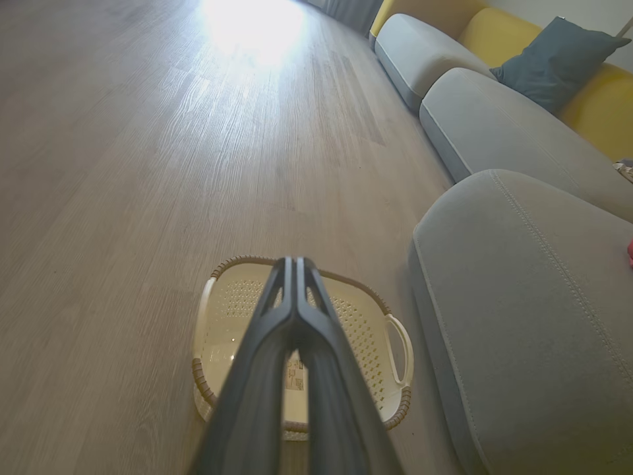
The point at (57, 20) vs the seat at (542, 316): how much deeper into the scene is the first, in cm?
56.8 cm
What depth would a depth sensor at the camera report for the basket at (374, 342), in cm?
54.4 cm
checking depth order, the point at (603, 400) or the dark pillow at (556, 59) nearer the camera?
the point at (603, 400)
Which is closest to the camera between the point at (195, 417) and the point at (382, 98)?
the point at (195, 417)
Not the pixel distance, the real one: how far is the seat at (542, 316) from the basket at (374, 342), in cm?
24.4 cm
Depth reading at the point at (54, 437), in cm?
37.6 cm
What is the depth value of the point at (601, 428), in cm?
36.3 cm
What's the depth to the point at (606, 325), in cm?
40.5 cm
